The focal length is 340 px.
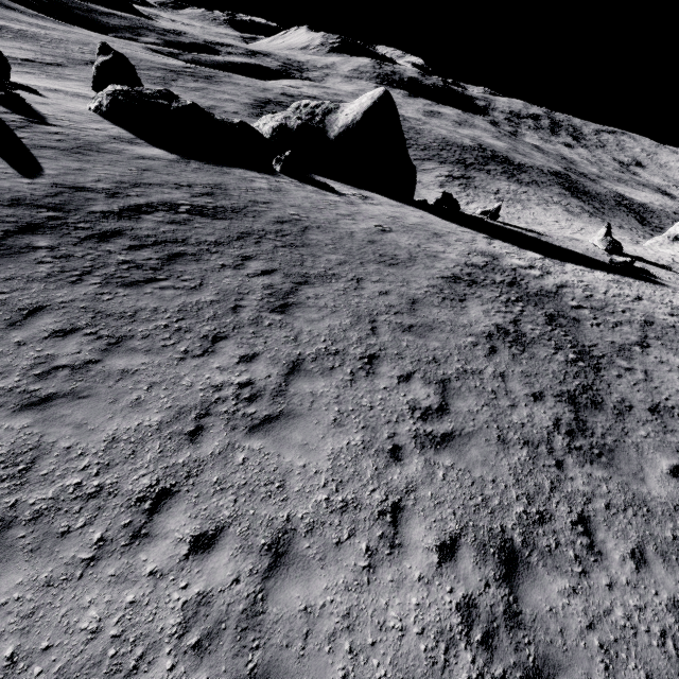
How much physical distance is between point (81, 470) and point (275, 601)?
3819 millimetres

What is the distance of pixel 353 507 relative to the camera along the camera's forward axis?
622 centimetres

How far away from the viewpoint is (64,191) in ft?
39.7

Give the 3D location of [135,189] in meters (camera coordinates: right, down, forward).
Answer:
(-8.14, -5.98, 13.53)

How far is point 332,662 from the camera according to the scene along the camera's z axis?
15.0ft

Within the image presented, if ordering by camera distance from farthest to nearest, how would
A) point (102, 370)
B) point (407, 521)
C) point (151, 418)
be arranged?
1. point (102, 370)
2. point (151, 418)
3. point (407, 521)

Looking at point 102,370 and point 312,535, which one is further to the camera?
point 102,370

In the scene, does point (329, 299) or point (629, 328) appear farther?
point (629, 328)

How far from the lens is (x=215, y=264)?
1109 cm

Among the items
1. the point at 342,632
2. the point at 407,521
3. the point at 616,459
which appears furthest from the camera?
the point at 616,459

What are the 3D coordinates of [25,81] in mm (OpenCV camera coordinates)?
(-30127, -24826, 32625)

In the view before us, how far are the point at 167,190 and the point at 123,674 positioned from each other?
1510cm

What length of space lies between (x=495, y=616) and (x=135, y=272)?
11.4 m

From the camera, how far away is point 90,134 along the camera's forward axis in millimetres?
16766

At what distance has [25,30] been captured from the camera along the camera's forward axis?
56.7 metres

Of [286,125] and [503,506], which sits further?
[286,125]

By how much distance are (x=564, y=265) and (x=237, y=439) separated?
21649 millimetres

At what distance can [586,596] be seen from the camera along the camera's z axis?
5.94 meters

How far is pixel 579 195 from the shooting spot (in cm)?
6881

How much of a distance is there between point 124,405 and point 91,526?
7.44 ft

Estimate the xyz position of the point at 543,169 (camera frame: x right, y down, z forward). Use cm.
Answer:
(4782, -3987, 7950)

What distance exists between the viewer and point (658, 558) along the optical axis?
6.80 m

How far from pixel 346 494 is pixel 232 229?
10.7 metres
